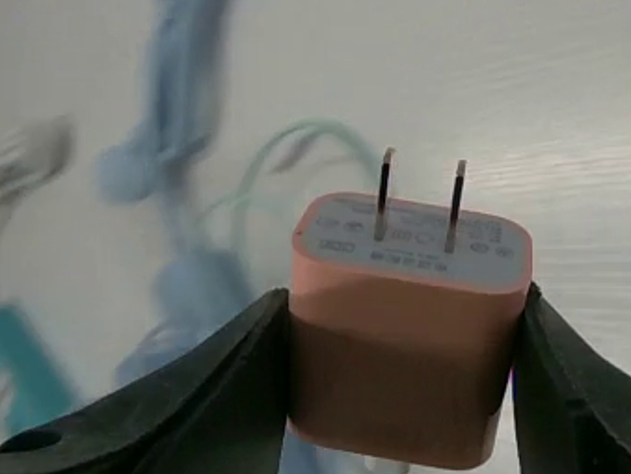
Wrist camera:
Q: What is the direct line distance between the spot at pixel x=207, y=79 and the plug at x=414, y=261, in cm? Reply in plain English.
A: Roughly 33.9 cm.
Q: Could you estimate how far the plug at x=414, y=261 is from the camera, in cm? Reply in plain English.
A: Close to 12.1 cm.
Q: Give me the depth of the spot at pixel x=246, y=250. Answer in cm. Reply in plain English.
A: Looks like 42.0 cm.
Q: Let me know the depth of the spot at pixel x=179, y=387. Answer in cm. Reply in plain English.
A: Looks like 9.7 cm.
